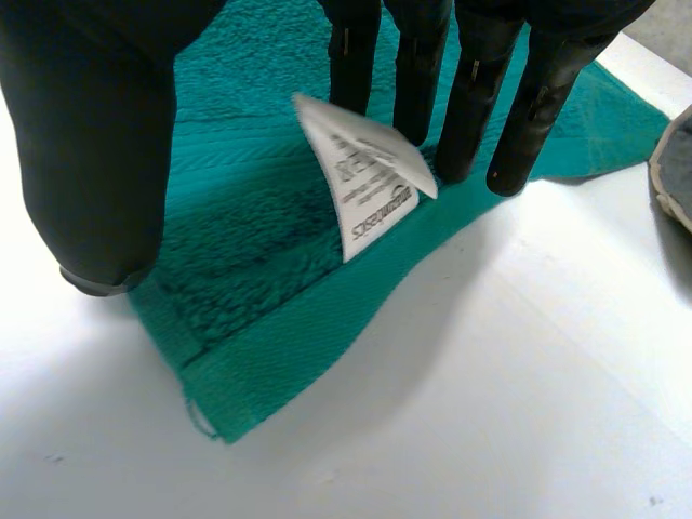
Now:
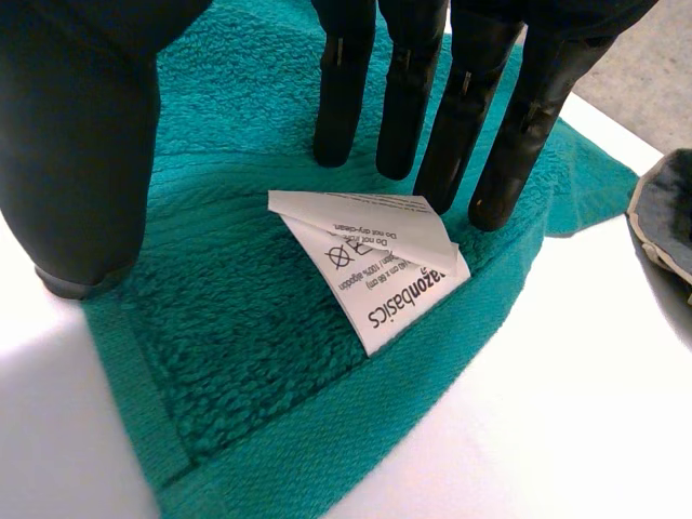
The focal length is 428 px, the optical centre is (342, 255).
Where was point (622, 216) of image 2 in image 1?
[643, 165]
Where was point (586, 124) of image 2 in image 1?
[625, 67]
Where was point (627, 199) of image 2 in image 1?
[652, 146]
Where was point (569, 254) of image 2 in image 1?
[572, 205]
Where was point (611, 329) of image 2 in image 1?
[603, 277]
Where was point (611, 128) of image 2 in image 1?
[657, 68]
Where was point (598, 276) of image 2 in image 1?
[600, 227]
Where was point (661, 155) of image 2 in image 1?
out of view
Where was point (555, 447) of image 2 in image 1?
[520, 379]
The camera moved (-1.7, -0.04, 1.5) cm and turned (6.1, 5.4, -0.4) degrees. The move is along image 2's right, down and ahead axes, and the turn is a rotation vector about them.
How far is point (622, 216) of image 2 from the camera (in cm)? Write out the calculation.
Match in image 1: (643, 165)
Lens distortion: small
Without the rotation = (643, 165) rotated by (-6.1, -5.4, 0.4) degrees = (583, 217)
Parallax in x = 583 - 622 = -39 px
Pixels from centre = 583 - 342 = 241 px
Depth = (focal length · move right - pixels from centre · move ahead) / parallax = (428 · (-1.7) - 241 · 1.5) / (-39) = (-727.6 - 361.5) / (-39) = -1089.1 / (-39) = 27.9 cm
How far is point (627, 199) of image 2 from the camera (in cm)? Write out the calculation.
Match in image 1: (652, 146)
Lens distortion: small
Without the rotation = (652, 146) rotated by (-6.1, -5.4, 0.4) degrees = (589, 200)
Parallax in x = 589 - 627 = -38 px
Pixels from centre = 589 - 342 = 247 px
Depth = (focal length · move right - pixels from centre · move ahead) / parallax = (428 · (-1.7) - 247 · 1.5) / (-38) = (-727.6 - 370.5) / (-38) = -1098.1 / (-38) = 28.9 cm
